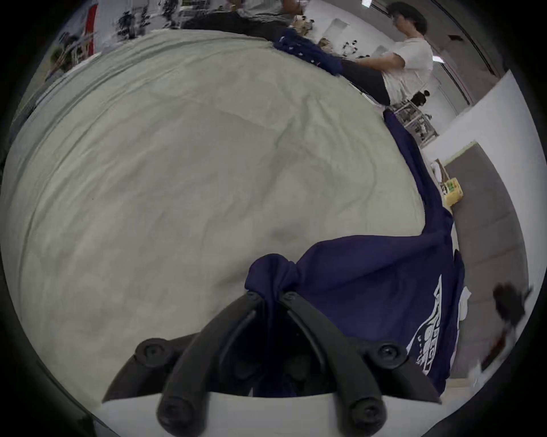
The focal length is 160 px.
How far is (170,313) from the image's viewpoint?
7.5cm

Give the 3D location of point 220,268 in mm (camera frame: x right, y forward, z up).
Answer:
(-34, 97, -31)

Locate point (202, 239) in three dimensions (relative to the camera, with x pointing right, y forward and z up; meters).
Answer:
(-0.047, 0.099, -0.014)

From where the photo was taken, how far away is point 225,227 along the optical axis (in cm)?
10.7

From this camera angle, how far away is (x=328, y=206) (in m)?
0.14

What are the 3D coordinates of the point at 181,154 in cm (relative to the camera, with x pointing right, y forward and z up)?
(-7.7, 11.4, 5.4)

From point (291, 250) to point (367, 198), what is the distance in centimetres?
12.4

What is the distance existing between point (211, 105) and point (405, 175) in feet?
1.23

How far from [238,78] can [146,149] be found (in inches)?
7.39

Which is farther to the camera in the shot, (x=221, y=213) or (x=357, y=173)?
(x=357, y=173)

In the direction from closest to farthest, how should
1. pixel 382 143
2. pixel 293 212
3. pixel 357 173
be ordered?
1. pixel 293 212
2. pixel 357 173
3. pixel 382 143

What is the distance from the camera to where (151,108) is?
119 millimetres

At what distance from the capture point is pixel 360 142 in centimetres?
22.6

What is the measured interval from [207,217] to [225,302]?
0.189 feet

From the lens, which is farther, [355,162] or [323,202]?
[355,162]

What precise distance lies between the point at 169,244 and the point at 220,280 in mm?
40

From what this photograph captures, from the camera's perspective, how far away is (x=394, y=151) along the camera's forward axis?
0.29m

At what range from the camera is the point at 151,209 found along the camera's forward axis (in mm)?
93

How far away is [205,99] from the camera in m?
0.15

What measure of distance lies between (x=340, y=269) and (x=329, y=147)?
0.475 feet

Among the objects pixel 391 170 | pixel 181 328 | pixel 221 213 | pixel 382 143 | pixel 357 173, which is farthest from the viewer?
pixel 382 143

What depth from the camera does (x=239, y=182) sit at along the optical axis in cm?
12.3

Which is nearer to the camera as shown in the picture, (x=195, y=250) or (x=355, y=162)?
(x=195, y=250)
